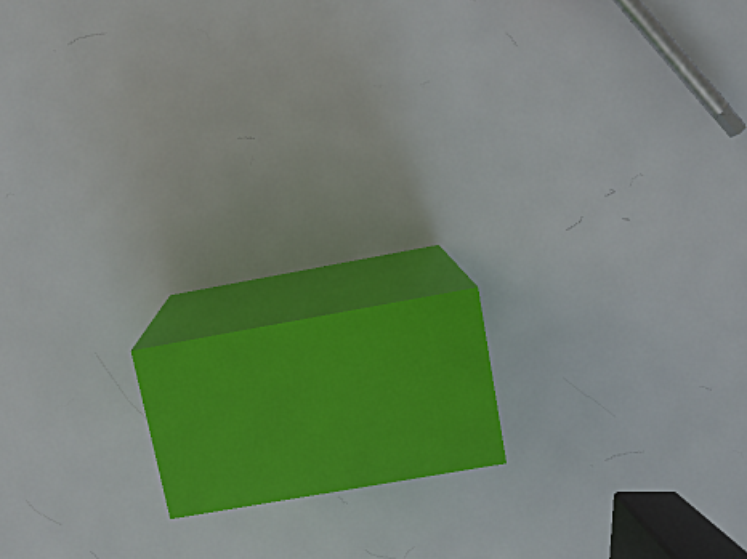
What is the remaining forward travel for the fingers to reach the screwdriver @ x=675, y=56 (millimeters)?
179 millimeters
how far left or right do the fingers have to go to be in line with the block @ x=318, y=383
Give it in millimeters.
14 millimeters to the right
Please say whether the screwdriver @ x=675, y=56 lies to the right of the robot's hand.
yes
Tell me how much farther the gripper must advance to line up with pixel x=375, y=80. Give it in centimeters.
19.9 centimeters
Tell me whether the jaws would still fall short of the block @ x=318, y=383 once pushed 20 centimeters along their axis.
no
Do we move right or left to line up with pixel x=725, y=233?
right
